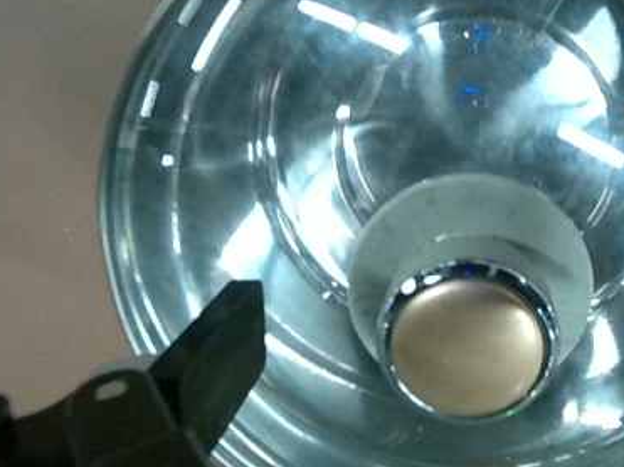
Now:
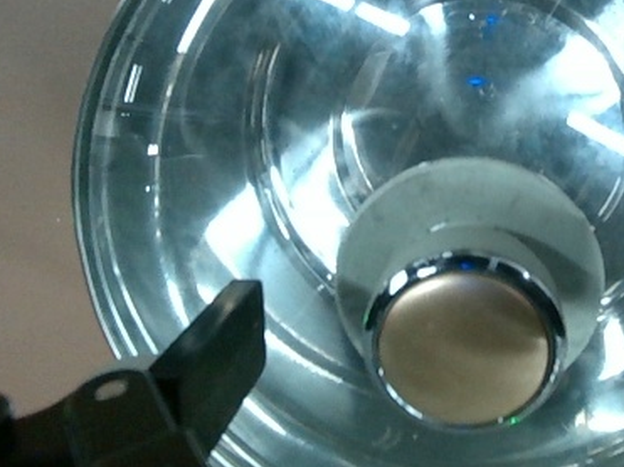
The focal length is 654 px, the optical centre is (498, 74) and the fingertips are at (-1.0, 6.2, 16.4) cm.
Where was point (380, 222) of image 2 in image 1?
[389, 234]
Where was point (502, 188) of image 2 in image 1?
[499, 201]
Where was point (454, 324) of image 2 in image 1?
[458, 325]
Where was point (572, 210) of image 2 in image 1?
[564, 220]
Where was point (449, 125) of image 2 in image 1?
[446, 137]
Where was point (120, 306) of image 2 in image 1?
[142, 313]
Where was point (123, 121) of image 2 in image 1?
[140, 134]
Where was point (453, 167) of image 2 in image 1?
[455, 182]
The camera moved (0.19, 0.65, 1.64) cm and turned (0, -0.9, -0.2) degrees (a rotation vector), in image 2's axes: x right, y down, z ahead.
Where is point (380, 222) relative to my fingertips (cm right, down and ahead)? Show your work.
In image 1: (389, 234)
Lens distortion: small
Without the rotation = (389, 234) rotated by (0, 0.9, 0.2) degrees = (399, 233)
Parallax in x = 399 - 380 = 19 px
Pixels from centre = 399 - 498 = -99 px
Depth = (focal length · move right - pixels from centre · move ahead) / parallax = (654 · 0.19 - (-99) · 1.64) / 19 = (124.26 - (-162.36)) / 19 = 286.62 / 19 = 15.1 cm
Right of the camera = (x - centre x) · depth / focal length = (380 - 498) · 15.1 / 654 = -2.7 cm
Down from the camera = (y - centre y) · depth / focal length = (222 - 74) · 15.1 / 654 = 3.4 cm
Offset = (right, down, depth) - fingertips = (-2.7, 3.4, 15.1) - (-1.0, 6.2, 16.4) = (-1.7, -2.8, -1.3) cm
If I closed now, would that point be between the fingertips? no
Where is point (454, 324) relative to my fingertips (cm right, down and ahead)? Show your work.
In image 1: (458, 325)
Lens distortion: small, but the parallax is too slight for a reliable depth
Depth ≈ 13.4 cm
Right of the camera = (x - centre x) · depth / focal length = (454 - 498) · 13.4 / 654 = -0.9 cm
Down from the camera = (y - centre y) · depth / focal length = (324 - 74) · 13.4 / 654 = 5.1 cm
Offset = (right, down, depth) - fingertips = (-0.9, 5.1, 13.4) - (-1.0, 6.2, 16.4) = (0.1, -1.1, -3.0) cm
If I closed now, would that point be between the fingertips? maybe
